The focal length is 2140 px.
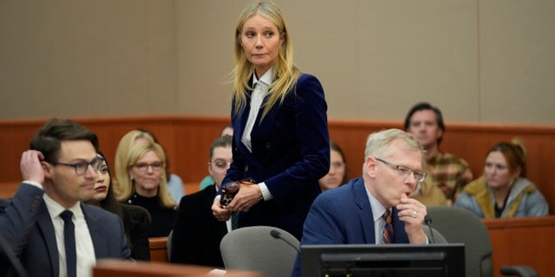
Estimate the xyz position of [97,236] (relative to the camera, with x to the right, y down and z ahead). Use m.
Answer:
(-0.61, 0.33, 7.23)

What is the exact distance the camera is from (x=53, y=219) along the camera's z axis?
281 inches

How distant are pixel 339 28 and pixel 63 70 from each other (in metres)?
4.62

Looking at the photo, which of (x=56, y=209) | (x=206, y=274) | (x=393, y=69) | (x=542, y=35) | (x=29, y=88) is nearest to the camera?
(x=206, y=274)

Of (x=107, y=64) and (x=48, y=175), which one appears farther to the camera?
(x=107, y=64)

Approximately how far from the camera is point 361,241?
23.9 ft

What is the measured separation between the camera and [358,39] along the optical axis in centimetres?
1811

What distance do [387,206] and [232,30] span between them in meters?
14.0

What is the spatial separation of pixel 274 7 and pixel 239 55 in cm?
34

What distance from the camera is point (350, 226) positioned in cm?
727

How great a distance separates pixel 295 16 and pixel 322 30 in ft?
2.00

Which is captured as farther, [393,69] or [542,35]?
[393,69]

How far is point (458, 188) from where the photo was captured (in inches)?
586

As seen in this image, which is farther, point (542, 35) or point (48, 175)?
point (542, 35)

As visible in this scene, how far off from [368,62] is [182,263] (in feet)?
26.6

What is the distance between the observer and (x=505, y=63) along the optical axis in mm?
15390

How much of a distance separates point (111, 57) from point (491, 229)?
11555mm

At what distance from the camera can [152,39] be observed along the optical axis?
2312cm

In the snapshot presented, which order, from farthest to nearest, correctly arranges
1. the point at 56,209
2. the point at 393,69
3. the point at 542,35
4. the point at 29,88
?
the point at 29,88
the point at 393,69
the point at 542,35
the point at 56,209

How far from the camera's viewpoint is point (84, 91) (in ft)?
73.8

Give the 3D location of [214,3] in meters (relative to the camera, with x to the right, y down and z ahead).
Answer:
(-0.64, -1.39, 21.92)

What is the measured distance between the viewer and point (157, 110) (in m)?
23.3

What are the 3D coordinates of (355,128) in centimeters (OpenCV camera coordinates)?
(66, -8, 1813)
